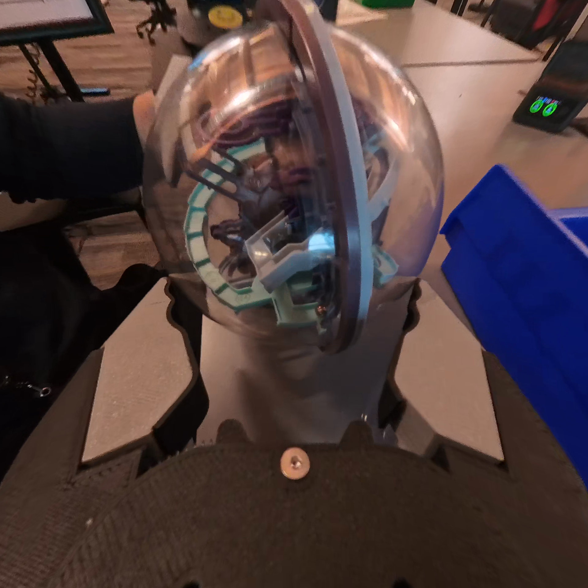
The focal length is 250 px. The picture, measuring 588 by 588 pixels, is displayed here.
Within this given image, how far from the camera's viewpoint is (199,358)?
0.635 feet

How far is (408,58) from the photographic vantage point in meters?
0.573

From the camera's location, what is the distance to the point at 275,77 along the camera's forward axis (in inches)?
3.07

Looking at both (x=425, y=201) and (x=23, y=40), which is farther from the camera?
(x=23, y=40)

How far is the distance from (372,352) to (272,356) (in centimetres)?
7.8

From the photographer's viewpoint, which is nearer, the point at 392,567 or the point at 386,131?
the point at 392,567

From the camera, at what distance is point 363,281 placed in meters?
0.075

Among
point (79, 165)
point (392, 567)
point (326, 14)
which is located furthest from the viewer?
point (326, 14)

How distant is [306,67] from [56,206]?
45.8 cm

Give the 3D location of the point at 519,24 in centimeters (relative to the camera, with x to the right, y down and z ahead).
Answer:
(166.2, -199.2, 182.0)

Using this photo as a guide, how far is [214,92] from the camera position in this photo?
0.083 meters

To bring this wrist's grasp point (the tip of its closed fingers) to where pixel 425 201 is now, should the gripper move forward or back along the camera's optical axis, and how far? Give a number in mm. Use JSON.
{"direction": "back", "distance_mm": 60}

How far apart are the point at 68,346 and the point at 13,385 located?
4.9 cm

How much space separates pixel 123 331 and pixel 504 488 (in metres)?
0.113

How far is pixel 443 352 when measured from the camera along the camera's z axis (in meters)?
0.081

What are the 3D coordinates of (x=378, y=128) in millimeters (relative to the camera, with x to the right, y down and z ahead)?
(28, -56, 83)

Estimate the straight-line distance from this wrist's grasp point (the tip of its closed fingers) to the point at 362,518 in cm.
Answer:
12.3

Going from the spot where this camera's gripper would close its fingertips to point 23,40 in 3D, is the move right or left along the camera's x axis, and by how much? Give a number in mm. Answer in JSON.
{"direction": "left", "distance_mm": 492}

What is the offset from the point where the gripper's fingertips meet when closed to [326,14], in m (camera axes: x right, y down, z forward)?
(0.054, -0.456, 0.262)

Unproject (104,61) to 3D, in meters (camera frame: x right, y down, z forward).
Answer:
(-2.080, -2.550, 2.704)

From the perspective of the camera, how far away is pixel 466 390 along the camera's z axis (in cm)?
6.9

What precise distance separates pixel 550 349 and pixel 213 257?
19.1 cm

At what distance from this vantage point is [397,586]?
38 mm

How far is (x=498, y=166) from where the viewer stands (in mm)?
158

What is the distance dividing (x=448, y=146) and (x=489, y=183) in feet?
0.868

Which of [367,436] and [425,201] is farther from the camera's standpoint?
[425,201]

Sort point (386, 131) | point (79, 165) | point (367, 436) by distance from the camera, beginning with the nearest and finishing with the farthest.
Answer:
point (367, 436)
point (386, 131)
point (79, 165)
